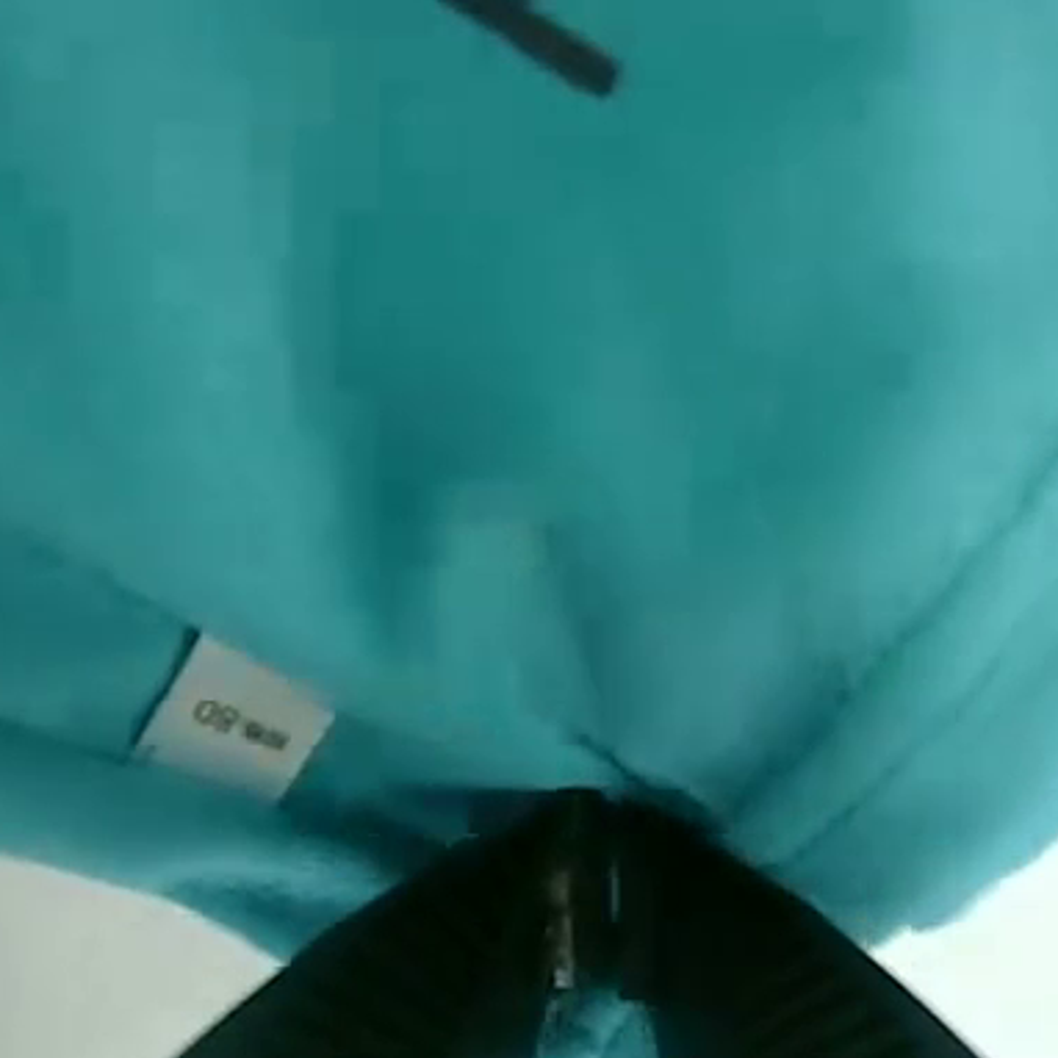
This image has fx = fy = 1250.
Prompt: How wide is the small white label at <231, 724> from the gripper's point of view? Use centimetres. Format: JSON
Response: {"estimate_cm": 1.5}

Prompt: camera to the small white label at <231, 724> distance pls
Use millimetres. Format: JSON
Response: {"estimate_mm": 124}

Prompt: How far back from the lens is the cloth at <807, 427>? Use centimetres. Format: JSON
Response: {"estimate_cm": 11.6}

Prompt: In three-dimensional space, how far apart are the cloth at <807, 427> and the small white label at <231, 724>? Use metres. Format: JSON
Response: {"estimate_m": 0.063}

